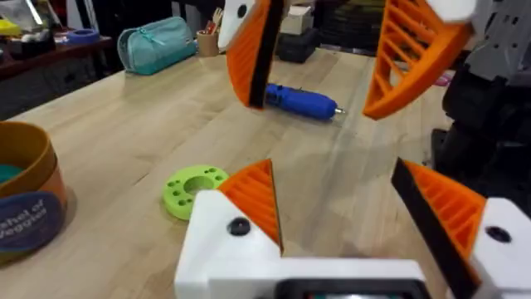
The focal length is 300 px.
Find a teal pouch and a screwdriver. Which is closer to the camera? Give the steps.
Teal pouch: pixel (155, 45), depth ≈ 72.6 cm
Screwdriver: pixel (312, 105), depth ≈ 56.7 cm
Comparison: 56.7 < 72.6
Answer: screwdriver
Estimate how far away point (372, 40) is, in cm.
174.3
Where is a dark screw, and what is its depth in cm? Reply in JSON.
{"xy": [238, 227], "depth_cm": 11.5}
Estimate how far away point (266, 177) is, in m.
0.151
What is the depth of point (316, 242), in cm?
35.2
